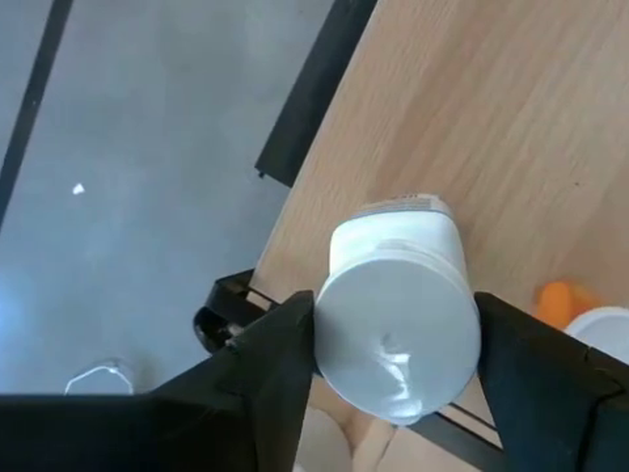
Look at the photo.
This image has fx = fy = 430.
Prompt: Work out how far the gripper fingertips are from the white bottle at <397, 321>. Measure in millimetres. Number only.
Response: 18

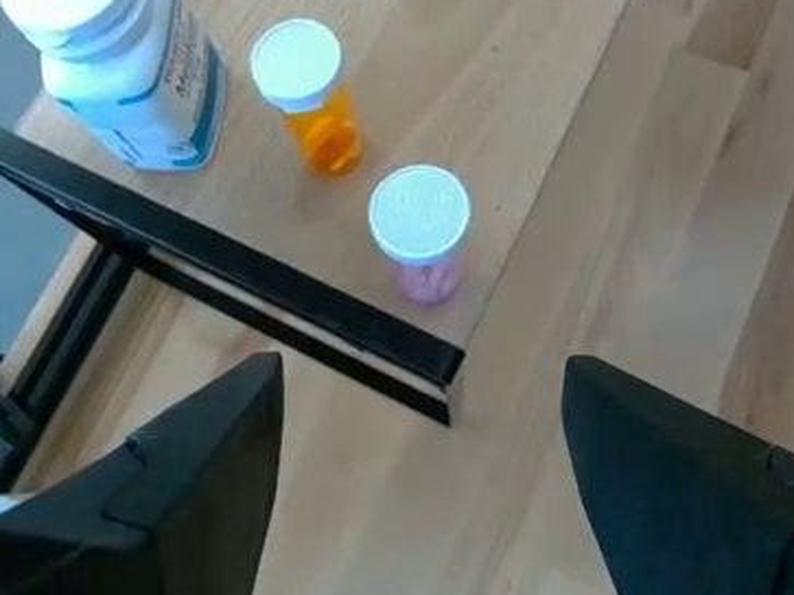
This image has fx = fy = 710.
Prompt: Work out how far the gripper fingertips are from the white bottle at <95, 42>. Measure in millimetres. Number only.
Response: 148

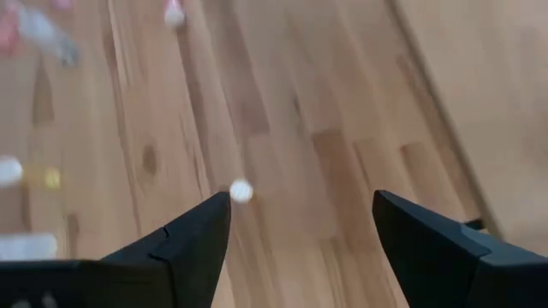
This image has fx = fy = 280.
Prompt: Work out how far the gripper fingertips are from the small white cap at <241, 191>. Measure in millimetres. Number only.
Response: 221

